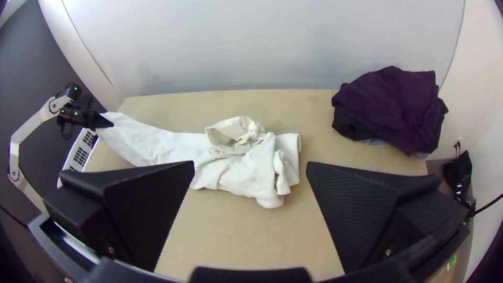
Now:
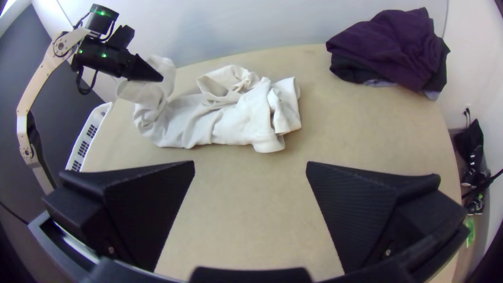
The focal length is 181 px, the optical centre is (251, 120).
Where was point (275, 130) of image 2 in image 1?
[277, 191]
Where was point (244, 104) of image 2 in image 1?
[250, 161]
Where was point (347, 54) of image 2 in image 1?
[350, 113]
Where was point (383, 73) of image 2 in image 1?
[381, 136]
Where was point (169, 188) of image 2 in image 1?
on the gripper
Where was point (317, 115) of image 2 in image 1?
hidden
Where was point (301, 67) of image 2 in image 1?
[304, 117]
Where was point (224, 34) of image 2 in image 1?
[229, 63]
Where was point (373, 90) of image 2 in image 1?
[368, 148]
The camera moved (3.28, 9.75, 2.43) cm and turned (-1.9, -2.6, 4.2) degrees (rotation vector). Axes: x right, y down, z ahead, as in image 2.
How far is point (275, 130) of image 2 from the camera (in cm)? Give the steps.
In image 1: (277, 191)
Lens distortion: too large to triangulate
Depth by eye ≈ 28.0 cm
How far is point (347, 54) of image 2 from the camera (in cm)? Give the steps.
In image 1: (350, 113)
Lens distortion: too large to triangulate
Depth by eye ≈ 33.0 cm
